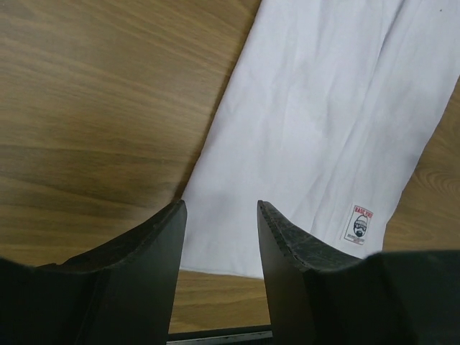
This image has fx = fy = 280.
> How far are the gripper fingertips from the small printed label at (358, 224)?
The gap from the gripper tips to the small printed label at (358, 224) is around 19.2cm.
